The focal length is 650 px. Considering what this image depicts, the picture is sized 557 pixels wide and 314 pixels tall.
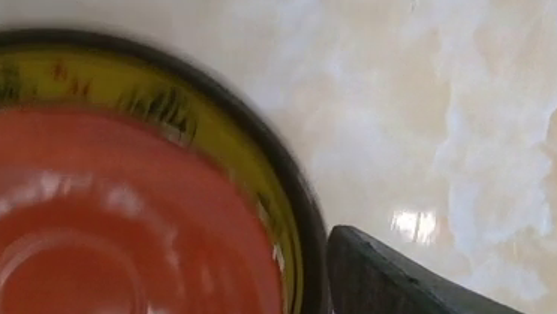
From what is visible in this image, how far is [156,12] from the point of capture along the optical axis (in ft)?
0.569

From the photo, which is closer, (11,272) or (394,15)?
(11,272)

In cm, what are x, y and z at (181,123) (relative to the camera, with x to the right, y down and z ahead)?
(-2.5, -0.9, 16.3)

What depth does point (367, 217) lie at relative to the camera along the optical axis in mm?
199

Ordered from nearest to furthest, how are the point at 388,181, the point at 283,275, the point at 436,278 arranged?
the point at 436,278 < the point at 283,275 < the point at 388,181

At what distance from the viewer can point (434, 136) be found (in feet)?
0.646

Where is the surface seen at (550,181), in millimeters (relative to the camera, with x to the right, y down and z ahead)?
(78, 7, 207)

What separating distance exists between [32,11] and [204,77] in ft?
0.168

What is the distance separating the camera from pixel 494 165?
203mm

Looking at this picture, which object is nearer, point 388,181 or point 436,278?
point 436,278

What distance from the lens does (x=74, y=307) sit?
0.171 metres

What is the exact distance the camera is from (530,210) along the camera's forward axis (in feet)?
0.683

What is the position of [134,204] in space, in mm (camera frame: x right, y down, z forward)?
(-38, 12, 166)

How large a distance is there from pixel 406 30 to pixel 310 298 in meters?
0.079

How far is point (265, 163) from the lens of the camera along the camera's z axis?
16.9 cm

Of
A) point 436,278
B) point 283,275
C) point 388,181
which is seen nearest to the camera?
point 436,278

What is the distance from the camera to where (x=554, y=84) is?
20.0cm

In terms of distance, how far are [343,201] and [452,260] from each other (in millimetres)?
40

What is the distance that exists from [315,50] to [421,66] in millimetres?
31

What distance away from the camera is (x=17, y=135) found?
0.155 metres

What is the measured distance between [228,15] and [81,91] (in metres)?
0.046

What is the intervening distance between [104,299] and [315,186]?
0.225 ft
